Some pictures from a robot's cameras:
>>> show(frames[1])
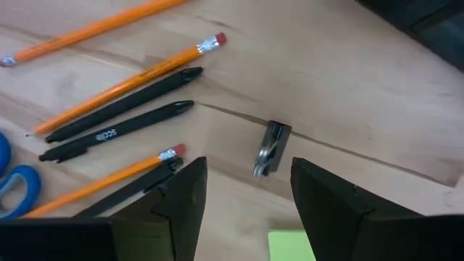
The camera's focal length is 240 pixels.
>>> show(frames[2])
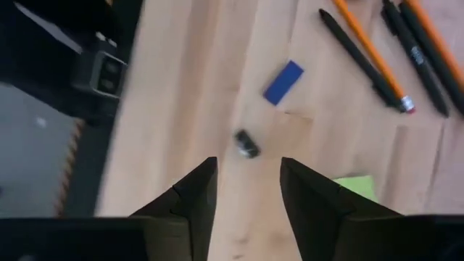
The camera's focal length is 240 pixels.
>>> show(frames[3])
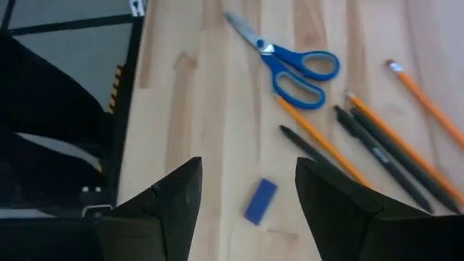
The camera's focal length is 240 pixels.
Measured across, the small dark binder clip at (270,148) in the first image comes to 15 mm.
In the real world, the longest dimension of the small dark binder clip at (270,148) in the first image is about 37 mm.
